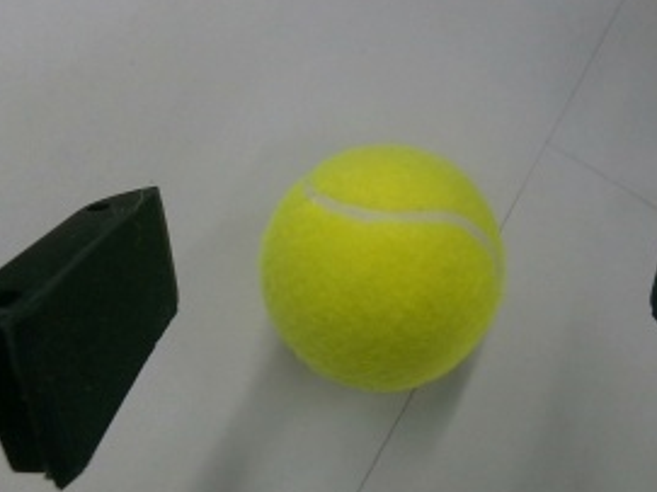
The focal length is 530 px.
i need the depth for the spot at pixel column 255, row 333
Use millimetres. 170 millimetres
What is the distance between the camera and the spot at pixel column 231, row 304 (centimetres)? 17.3 centimetres
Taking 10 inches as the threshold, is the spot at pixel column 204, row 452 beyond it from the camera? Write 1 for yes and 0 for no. 0
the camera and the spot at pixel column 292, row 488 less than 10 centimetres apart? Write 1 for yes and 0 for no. 0
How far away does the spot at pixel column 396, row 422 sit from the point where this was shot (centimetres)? 16.3 centimetres
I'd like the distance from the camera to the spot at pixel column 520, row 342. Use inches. 6.9 inches
